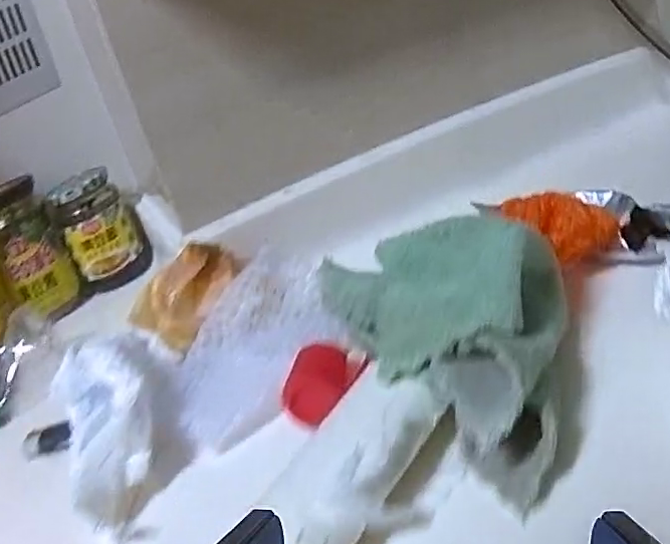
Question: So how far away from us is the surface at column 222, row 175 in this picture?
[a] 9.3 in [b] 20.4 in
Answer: b

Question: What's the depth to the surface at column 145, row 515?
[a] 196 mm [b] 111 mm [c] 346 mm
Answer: c

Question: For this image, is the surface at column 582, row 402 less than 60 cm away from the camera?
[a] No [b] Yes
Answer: b

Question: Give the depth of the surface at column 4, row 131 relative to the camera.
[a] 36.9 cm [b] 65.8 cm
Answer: b

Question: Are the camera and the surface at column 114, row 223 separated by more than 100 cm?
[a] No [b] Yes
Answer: a

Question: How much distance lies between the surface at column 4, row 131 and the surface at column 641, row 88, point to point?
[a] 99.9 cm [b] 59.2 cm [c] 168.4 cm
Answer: b

